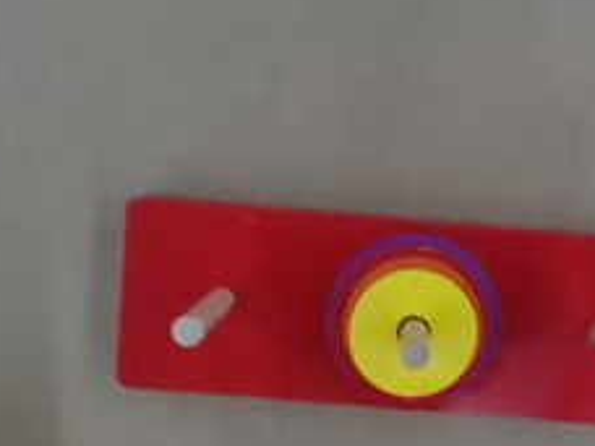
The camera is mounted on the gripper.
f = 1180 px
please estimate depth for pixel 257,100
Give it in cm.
37.3 cm
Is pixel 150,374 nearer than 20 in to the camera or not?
yes
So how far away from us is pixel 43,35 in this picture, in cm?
37.7 cm
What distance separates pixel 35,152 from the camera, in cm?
37.9 cm
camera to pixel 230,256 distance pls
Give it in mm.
365 mm
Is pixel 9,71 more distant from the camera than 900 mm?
no
